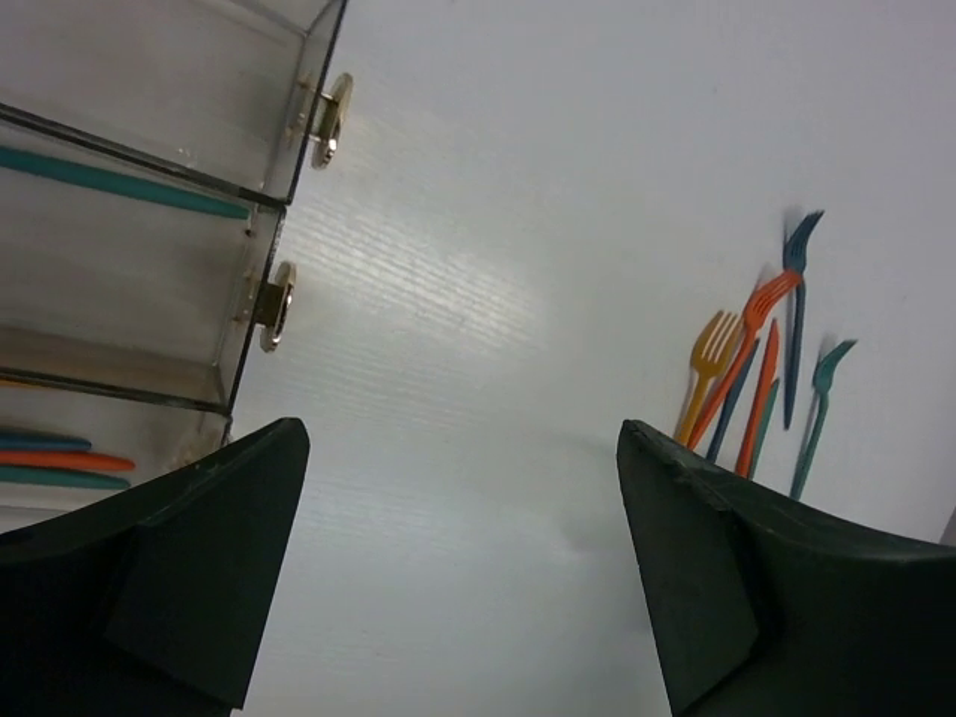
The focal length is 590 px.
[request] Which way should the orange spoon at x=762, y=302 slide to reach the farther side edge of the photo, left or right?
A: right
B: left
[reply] B: left
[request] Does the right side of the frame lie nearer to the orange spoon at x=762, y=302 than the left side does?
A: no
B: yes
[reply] B: yes
